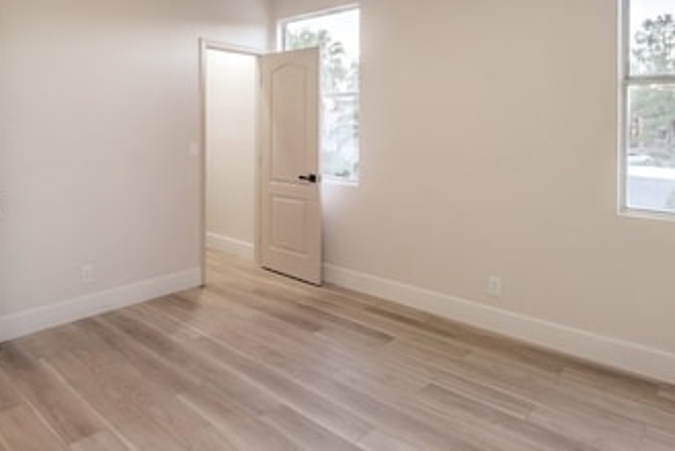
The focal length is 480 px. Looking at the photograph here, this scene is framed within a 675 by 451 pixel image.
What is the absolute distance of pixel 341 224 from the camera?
14.7ft

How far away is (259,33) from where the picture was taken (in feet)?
14.8

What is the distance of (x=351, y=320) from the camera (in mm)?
3815

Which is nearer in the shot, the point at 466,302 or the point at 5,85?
the point at 5,85

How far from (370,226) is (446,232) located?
66 cm

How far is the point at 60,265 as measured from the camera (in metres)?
3.24

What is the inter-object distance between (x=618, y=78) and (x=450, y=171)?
3.90ft

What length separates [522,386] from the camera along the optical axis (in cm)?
309

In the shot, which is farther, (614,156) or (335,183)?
(335,183)

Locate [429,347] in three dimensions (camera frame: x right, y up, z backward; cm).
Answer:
(54, -75, -348)

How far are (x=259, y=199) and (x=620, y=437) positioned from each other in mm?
3247

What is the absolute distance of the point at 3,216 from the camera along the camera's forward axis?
9.30 feet

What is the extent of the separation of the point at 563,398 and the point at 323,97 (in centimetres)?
287

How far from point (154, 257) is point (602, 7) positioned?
3.63m

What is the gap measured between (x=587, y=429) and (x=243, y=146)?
3877 millimetres

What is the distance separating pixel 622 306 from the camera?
337 cm

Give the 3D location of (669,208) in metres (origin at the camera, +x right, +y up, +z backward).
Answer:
(1.87, 0.16, -3.22)

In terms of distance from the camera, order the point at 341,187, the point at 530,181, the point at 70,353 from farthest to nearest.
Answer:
the point at 341,187
the point at 530,181
the point at 70,353

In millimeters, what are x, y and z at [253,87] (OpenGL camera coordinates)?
(-961, 1553, -5065)

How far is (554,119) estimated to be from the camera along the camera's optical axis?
3.39m

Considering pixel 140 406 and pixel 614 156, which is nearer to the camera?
pixel 140 406

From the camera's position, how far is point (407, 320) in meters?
3.89

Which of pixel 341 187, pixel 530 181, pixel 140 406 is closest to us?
pixel 140 406
